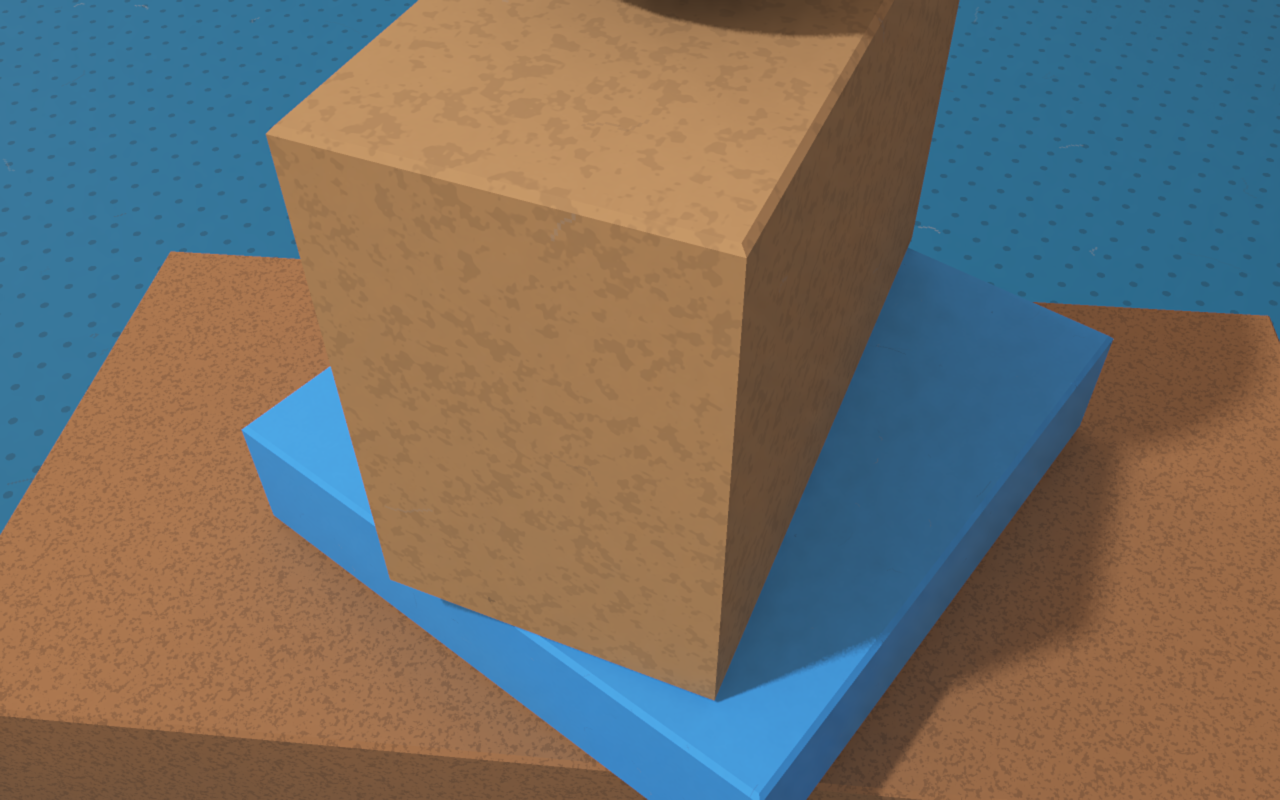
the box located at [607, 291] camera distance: 11cm
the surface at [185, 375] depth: 23cm
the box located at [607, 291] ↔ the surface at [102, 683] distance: 12cm
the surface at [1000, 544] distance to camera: 20cm
